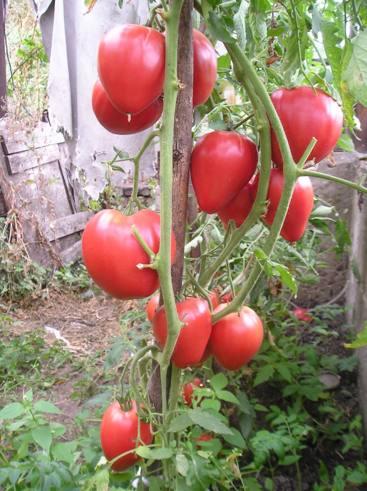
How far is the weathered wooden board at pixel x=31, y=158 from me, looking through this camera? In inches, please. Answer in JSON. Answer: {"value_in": 92.3}
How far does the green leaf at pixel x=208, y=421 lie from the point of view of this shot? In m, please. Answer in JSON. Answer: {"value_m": 0.669}
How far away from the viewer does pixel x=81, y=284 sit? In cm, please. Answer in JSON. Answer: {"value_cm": 237.1}
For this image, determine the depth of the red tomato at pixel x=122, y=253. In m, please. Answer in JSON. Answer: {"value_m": 0.570}
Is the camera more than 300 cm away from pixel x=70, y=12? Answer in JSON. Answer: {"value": false}
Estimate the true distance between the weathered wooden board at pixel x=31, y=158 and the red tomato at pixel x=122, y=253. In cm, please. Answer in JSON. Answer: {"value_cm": 190.8}
